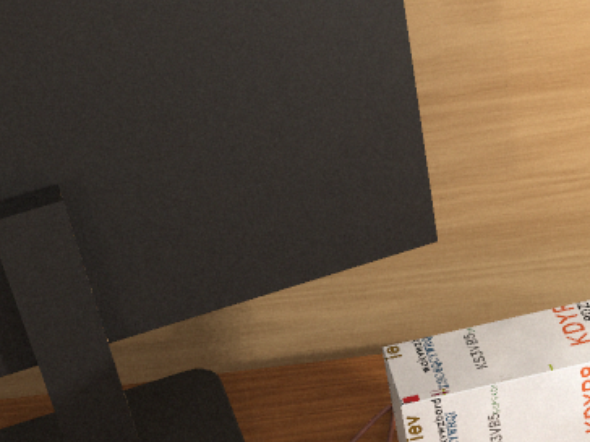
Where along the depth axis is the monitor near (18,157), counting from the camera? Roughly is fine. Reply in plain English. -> Maybe 1021 mm.
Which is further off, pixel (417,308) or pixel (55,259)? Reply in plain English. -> It's pixel (417,308).
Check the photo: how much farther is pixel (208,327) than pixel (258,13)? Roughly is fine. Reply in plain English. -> About 366 mm.
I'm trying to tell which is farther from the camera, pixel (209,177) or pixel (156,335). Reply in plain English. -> I'd go with pixel (156,335).
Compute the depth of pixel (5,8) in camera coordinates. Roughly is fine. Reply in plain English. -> Looks like 963 mm.
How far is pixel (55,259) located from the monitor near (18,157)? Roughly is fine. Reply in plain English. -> That's roughly 79 mm.
